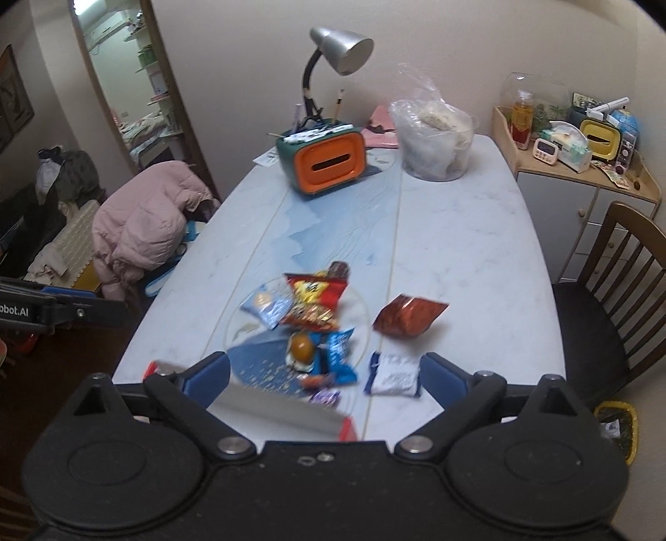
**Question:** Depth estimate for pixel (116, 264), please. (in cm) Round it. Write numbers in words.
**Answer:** one hundred four centimetres

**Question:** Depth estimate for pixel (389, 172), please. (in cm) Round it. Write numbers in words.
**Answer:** seventy-eight centimetres

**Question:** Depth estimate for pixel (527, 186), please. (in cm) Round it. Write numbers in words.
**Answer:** seventy-one centimetres

